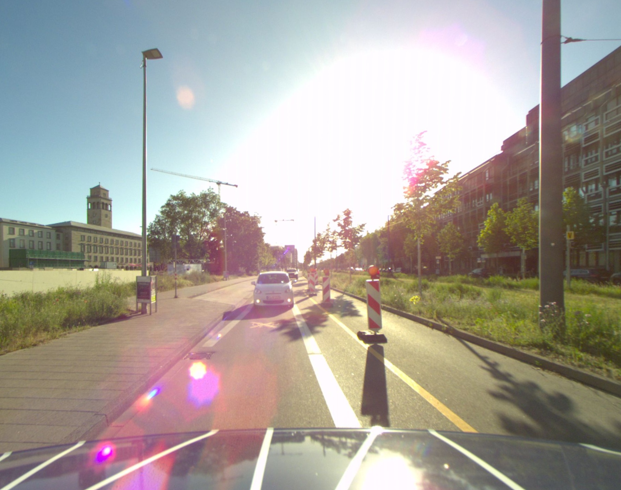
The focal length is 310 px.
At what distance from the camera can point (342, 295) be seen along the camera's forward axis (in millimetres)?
17987

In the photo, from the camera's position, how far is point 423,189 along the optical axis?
12198 millimetres

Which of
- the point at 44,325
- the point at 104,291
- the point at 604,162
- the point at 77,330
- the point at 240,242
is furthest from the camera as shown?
the point at 240,242

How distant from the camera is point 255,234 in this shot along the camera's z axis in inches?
2571

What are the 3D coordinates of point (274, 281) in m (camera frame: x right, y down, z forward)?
(-1.89, 1.76, 15.09)

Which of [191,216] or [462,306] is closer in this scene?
[462,306]

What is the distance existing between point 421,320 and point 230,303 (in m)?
9.67

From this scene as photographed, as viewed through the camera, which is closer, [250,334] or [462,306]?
[250,334]

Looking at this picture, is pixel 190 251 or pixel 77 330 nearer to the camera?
pixel 77 330

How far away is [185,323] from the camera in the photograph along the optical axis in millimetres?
8898

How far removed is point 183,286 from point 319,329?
17.4 meters

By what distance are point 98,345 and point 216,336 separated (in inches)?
107

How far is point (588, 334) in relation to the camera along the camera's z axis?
674 centimetres

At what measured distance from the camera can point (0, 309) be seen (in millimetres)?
6802

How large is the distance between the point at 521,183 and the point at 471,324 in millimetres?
60457

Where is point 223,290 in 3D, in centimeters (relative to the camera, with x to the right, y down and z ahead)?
(-713, 360, 2420)

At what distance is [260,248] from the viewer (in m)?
69.6

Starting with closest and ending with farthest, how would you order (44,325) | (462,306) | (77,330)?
1. (44,325)
2. (77,330)
3. (462,306)

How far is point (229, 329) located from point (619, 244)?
44.0 metres

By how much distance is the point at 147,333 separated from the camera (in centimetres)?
731

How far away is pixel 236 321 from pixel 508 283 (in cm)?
1868

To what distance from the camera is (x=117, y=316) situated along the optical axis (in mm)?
9320

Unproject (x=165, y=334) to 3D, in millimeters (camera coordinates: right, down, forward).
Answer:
(-3701, 2239, 7346)
